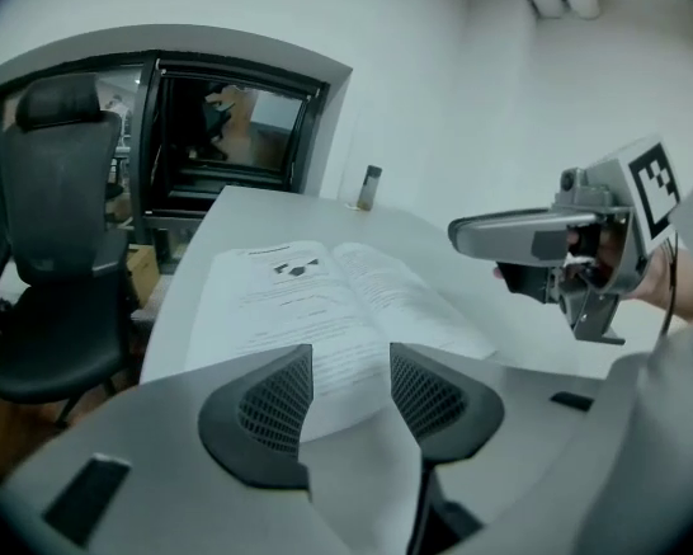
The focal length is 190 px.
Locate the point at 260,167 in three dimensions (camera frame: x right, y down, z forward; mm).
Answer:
(-746, -929, 1408)

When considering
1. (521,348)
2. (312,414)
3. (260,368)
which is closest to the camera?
(260,368)

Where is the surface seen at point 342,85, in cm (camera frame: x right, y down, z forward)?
(-2.9, -85.4, 61.6)

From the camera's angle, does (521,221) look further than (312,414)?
No

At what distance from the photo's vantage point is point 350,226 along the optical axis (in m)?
0.551

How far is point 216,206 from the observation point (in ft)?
1.406

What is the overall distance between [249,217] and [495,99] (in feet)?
3.897

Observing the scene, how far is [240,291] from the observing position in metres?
0.218

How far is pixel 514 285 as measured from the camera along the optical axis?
0.149 metres

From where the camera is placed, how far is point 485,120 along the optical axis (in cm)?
61.4

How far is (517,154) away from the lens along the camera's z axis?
0.545 m

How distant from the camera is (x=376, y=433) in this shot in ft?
0.430

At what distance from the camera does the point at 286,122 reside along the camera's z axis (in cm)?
126.1

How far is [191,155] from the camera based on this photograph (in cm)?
113.5

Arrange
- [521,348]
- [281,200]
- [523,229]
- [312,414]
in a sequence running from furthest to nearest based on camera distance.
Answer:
[281,200] → [521,348] → [312,414] → [523,229]

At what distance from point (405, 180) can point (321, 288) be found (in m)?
0.994

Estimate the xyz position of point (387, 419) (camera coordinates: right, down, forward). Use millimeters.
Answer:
(33, 120, 142)

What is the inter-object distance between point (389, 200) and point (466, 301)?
82.4 centimetres

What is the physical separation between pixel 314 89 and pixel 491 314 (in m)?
1.195

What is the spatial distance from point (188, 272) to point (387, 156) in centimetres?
97.6

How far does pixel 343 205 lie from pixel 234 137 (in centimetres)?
131.4

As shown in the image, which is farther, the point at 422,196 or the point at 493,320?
the point at 422,196

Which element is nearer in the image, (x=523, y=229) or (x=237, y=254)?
(x=523, y=229)
